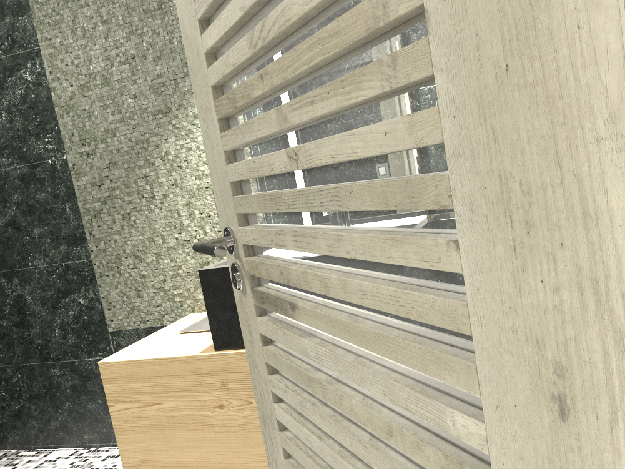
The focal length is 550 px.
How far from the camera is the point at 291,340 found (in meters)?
1.03

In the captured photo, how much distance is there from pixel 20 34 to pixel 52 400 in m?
2.01

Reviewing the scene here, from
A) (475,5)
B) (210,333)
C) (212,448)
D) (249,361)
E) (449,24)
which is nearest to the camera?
(475,5)

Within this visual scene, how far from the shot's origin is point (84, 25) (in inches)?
114

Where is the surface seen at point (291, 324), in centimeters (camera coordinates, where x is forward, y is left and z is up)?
(108, 4, -17)

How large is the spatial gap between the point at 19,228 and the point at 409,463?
10.1 feet

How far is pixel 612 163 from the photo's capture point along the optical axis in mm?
353

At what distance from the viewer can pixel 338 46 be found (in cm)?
66

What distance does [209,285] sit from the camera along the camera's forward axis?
7.03 ft

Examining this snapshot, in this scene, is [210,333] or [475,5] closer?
[475,5]

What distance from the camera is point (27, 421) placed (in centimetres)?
350

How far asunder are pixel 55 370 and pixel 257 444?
1714mm

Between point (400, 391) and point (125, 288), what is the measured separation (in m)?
2.62

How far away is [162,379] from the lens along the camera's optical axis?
7.43ft

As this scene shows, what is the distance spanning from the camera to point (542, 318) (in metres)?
0.44

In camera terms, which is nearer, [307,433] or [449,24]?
[449,24]

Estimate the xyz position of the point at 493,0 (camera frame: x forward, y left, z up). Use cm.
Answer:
(42, -15, 19)

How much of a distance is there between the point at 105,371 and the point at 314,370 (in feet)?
5.33

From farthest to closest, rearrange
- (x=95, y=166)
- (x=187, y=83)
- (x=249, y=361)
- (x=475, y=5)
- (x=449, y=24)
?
(x=95, y=166), (x=187, y=83), (x=249, y=361), (x=449, y=24), (x=475, y=5)

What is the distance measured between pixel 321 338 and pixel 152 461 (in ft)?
5.63

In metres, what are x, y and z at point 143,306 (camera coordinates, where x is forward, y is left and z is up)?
(3.05, 0.88, -0.38)

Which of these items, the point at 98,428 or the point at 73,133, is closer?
the point at 73,133

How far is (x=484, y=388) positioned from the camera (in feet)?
1.76
